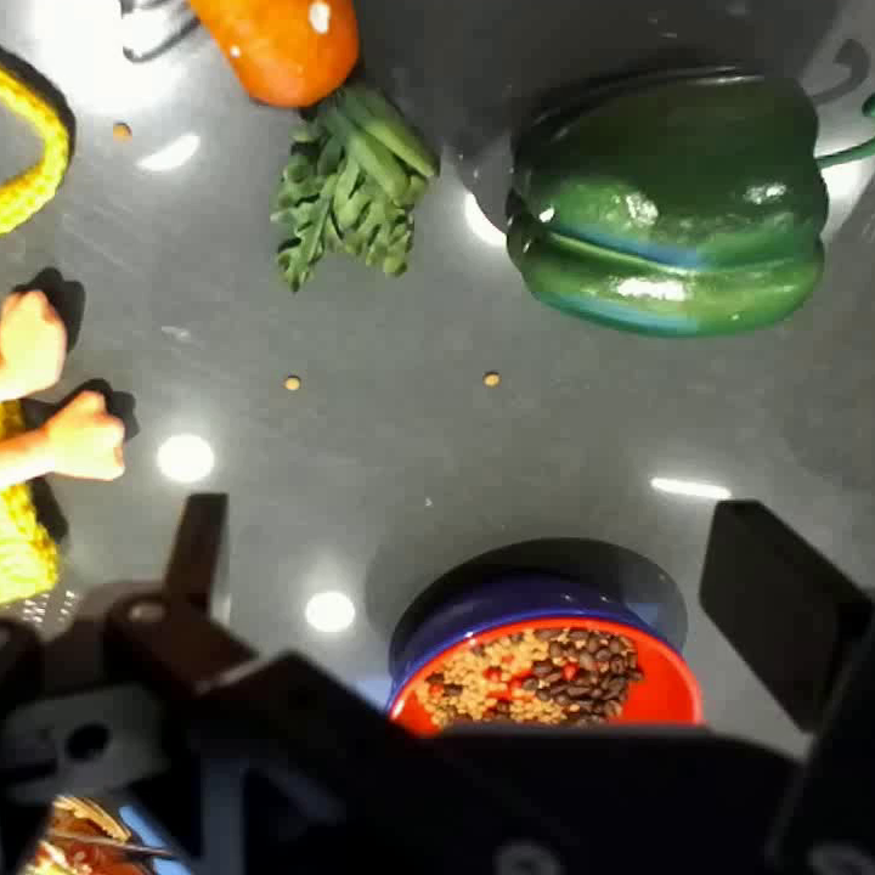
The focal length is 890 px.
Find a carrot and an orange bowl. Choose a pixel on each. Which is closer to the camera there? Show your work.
Carrot: at (288, 44), depth ≈ 24.2 cm
Orange bowl: at (666, 694), depth ≈ 40.1 cm
Comparison: 24.2 < 40.1
Answer: carrot
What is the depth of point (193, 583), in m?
0.125
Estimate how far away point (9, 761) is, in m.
0.098
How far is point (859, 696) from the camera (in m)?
0.093
